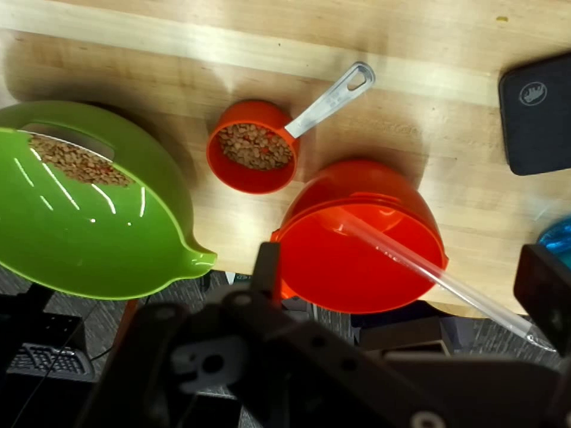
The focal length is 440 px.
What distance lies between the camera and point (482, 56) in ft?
0.984

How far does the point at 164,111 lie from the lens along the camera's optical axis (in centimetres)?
37.0

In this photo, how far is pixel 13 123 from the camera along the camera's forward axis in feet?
0.989

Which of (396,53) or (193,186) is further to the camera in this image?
(193,186)

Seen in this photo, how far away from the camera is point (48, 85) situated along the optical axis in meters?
0.370

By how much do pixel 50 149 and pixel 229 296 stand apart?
33.0 cm

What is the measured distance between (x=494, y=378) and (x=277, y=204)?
13.76 inches

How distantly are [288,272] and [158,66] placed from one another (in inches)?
7.71

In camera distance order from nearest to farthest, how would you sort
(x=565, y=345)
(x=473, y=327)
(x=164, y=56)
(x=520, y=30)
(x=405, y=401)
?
(x=405, y=401) < (x=565, y=345) < (x=520, y=30) < (x=164, y=56) < (x=473, y=327)

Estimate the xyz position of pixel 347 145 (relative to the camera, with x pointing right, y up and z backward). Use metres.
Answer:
(0.053, 0.058, -0.369)

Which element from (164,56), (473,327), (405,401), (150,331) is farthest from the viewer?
(473,327)

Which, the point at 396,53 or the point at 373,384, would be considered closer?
the point at 373,384

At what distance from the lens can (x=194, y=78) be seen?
34.5 cm

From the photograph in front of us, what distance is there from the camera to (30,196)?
404 millimetres

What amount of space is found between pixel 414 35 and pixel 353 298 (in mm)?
231

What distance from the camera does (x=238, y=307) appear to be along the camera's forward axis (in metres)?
0.112

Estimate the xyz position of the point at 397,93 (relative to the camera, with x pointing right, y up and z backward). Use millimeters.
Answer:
(86, 93, -329)

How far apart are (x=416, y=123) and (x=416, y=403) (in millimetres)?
304

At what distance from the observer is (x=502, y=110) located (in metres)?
0.318

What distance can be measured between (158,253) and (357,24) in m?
0.266

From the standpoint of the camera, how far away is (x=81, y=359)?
4.111 feet

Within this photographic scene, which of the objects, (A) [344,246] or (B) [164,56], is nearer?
(B) [164,56]

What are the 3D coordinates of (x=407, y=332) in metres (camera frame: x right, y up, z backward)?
(0.454, -0.443, -1.597)
